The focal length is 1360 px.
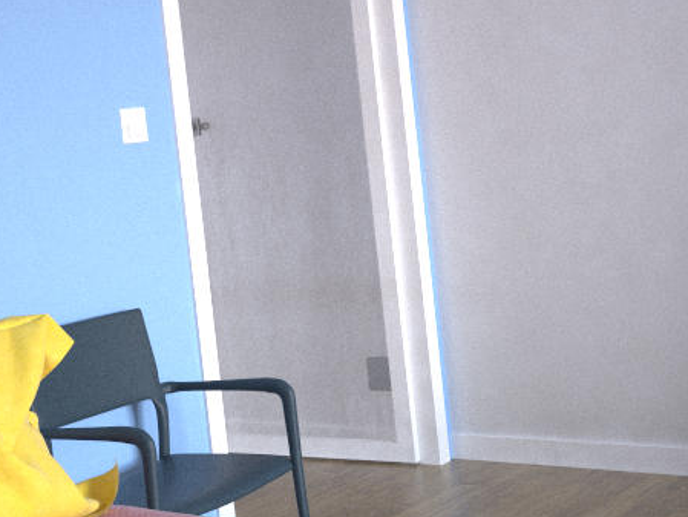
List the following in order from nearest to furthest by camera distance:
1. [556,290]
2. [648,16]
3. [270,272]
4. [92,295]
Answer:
1. [92,295]
2. [648,16]
3. [556,290]
4. [270,272]

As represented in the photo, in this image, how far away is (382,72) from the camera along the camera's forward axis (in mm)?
4043

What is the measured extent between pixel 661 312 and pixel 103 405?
1.60 metres

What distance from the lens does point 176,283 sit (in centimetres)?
324

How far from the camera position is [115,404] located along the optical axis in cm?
296

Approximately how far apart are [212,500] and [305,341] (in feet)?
5.33

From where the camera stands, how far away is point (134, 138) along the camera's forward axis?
313 centimetres

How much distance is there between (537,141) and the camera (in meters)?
3.88

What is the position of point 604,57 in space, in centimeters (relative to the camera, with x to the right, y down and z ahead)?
(71, -55, 372)

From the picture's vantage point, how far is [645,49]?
3.65 m

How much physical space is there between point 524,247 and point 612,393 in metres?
0.48

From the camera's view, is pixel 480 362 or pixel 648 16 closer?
pixel 648 16

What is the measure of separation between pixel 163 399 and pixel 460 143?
1.39 m

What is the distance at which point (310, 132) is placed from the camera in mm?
4192

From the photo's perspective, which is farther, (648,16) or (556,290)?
(556,290)

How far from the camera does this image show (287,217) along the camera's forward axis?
428 cm

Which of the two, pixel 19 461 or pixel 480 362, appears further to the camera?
pixel 480 362

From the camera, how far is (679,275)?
3680 millimetres

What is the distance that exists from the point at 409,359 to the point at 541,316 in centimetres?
43

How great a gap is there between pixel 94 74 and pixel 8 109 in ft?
0.88

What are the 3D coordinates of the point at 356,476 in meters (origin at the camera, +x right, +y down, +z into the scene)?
(0.03, 0.65, 4.08)

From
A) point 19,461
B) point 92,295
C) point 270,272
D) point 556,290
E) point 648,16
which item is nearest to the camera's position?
point 19,461

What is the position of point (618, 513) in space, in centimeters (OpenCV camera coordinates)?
(68, 63, 346)
